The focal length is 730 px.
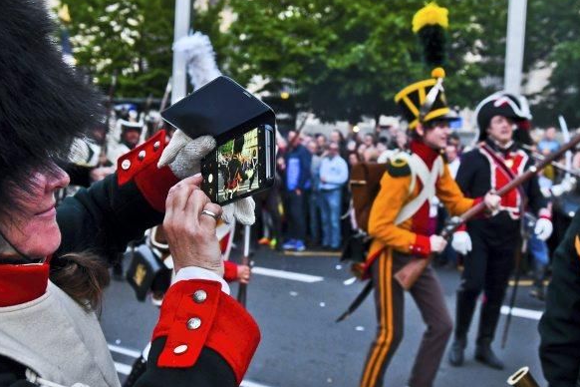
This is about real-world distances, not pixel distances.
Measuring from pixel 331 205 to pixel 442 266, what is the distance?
6.74ft

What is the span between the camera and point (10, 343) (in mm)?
1287

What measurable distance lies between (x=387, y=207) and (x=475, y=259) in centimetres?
158

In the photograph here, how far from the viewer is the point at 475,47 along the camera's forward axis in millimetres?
21220

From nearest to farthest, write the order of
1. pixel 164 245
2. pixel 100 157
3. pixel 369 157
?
pixel 164 245 → pixel 100 157 → pixel 369 157

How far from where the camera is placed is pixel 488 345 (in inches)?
224

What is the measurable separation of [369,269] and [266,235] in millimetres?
6789

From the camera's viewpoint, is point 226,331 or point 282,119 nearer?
point 226,331

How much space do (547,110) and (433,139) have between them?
693 inches

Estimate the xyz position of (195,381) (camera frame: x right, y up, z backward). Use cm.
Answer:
(-16, -32, -125)

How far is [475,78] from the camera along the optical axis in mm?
21008

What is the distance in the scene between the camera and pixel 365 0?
21132mm

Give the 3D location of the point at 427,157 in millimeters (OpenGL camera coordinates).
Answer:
(877, 233, -4694)

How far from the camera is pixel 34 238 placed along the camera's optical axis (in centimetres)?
138

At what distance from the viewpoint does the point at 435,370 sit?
453 centimetres

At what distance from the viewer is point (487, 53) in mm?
21104

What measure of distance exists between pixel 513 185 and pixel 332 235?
234 inches

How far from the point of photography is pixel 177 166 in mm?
1805

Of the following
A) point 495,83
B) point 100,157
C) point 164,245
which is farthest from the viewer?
point 495,83

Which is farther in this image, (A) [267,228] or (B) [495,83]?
(B) [495,83]

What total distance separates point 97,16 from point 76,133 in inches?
938

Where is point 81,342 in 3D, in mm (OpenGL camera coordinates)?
(-412, -294, -1448)
